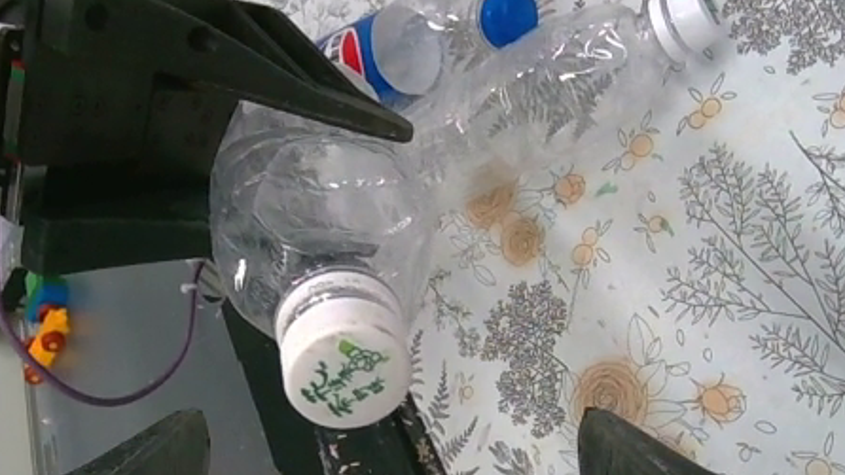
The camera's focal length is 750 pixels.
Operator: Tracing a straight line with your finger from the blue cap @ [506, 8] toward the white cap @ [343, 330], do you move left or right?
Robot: Left.
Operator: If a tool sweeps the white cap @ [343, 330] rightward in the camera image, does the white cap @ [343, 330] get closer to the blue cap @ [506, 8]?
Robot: Yes.
